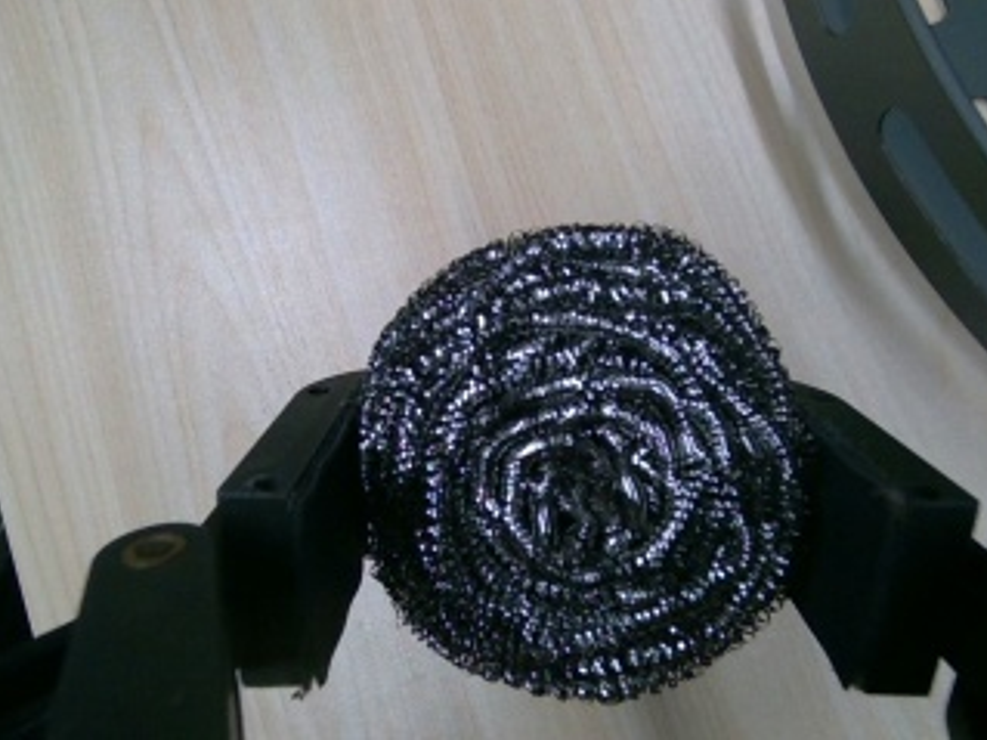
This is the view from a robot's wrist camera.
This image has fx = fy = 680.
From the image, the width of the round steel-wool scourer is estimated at 5 centimetres.
